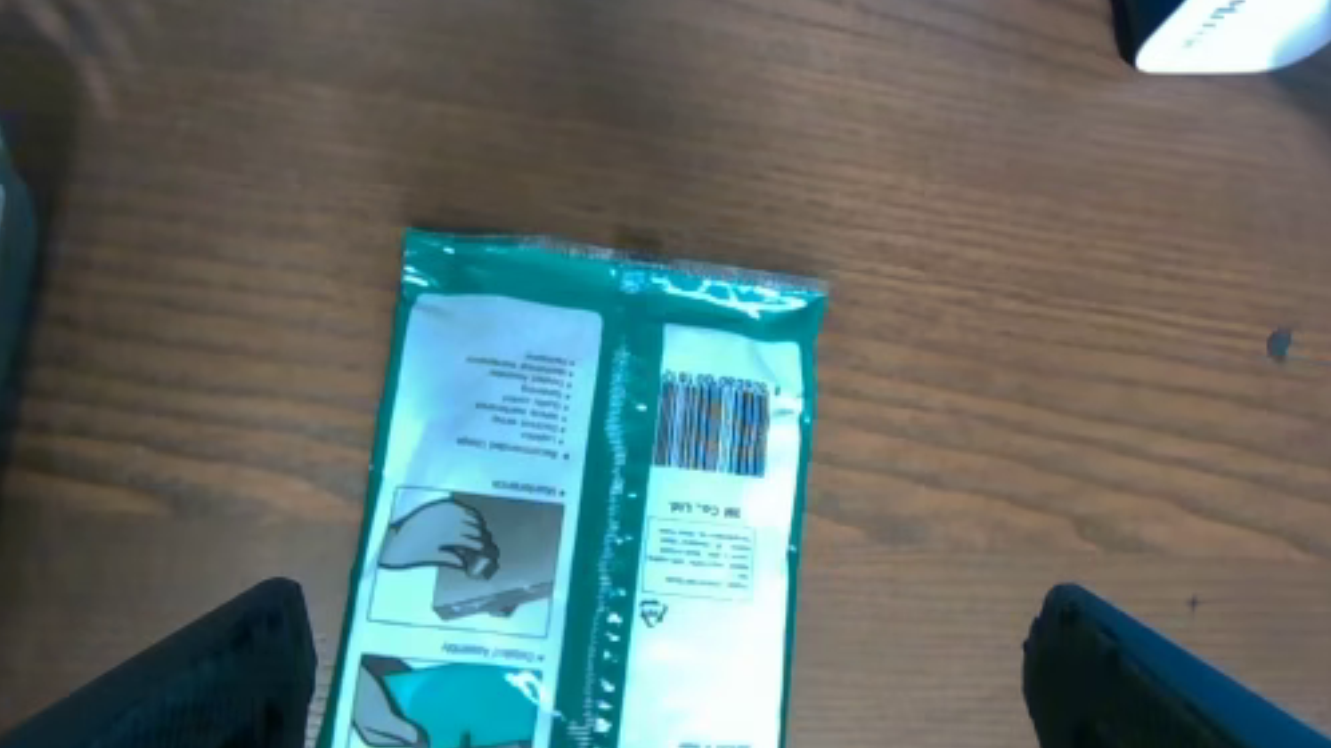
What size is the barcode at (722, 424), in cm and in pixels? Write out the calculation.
True span ≈ 3.4 cm
Opposite edges: (659, 418), (765, 429)
Span in pixels = √((765 - 659)² + (429 - 418)²) = 107 px
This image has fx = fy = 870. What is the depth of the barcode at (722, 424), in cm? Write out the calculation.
Distance = focal length × true span / span in pixels = 870 × 3.4 / 107 = 27.6 cm
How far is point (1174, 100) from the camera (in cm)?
36.1
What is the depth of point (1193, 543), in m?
0.32
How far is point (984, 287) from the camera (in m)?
0.33
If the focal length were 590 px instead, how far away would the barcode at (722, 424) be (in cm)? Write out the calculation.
Distance = focal length × true span / span in pixels = 590 × 3.4 / 107 = 18.7 cm
